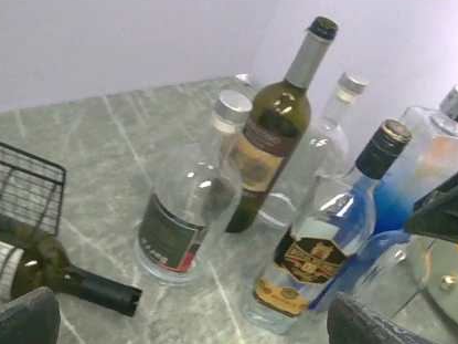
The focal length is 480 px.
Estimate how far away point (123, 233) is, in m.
0.600
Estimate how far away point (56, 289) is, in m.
0.460
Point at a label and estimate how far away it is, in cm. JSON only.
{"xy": [171, 237], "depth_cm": 50.6}
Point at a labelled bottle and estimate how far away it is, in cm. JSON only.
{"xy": [193, 198], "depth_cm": 48.3}
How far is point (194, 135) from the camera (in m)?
0.797
